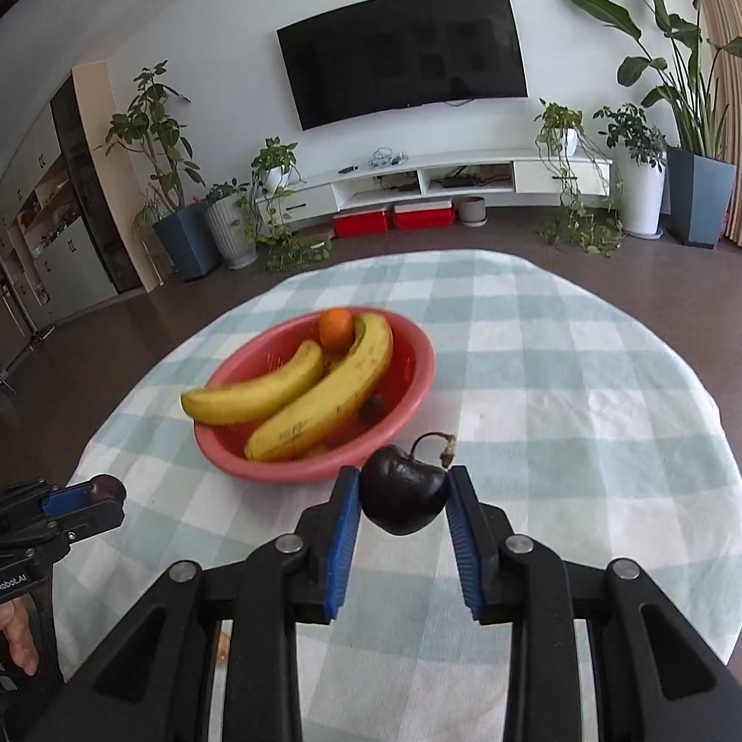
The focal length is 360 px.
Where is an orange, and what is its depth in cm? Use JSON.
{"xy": [336, 325], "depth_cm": 30.2}
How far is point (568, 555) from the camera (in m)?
0.183
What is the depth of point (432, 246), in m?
1.771
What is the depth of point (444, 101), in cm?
155.0
